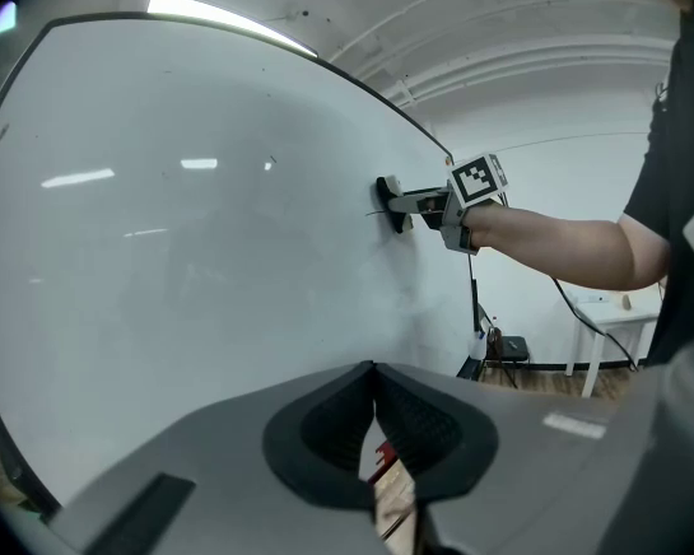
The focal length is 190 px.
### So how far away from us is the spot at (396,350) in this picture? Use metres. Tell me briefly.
0.374 metres from the camera.

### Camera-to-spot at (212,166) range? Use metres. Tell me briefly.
Roughly 0.176 metres.

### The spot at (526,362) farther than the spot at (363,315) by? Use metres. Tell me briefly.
By about 0.998 metres.

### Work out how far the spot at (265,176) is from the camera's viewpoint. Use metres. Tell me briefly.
Around 0.218 metres.

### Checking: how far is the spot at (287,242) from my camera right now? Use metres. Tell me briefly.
Roughly 0.238 metres from the viewpoint.

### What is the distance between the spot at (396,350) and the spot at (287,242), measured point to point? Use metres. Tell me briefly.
I'd say 0.296 metres.

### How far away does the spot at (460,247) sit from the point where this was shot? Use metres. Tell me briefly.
Around 0.293 metres.

